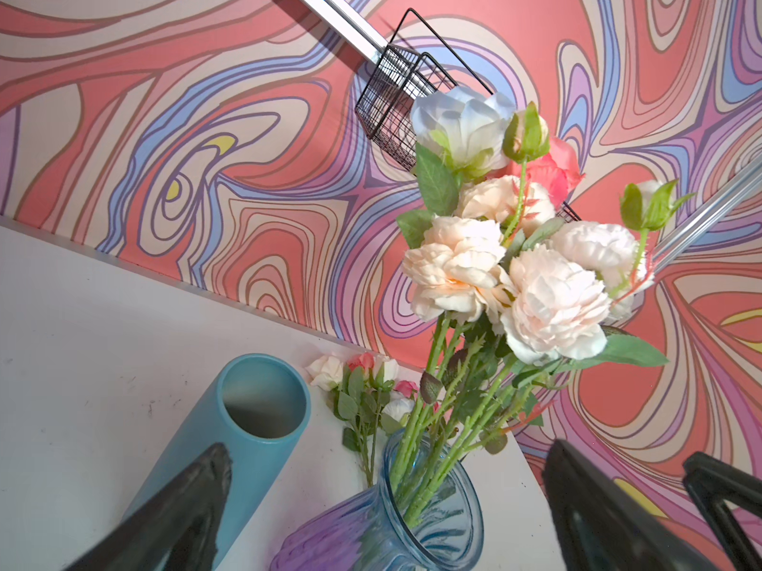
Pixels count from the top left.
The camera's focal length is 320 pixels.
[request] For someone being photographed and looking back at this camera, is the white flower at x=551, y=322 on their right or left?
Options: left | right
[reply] left
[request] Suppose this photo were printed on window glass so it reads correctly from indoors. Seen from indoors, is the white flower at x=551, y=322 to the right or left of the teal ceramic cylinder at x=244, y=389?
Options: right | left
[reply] right
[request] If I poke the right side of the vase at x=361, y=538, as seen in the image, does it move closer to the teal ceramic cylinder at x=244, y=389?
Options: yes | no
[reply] yes
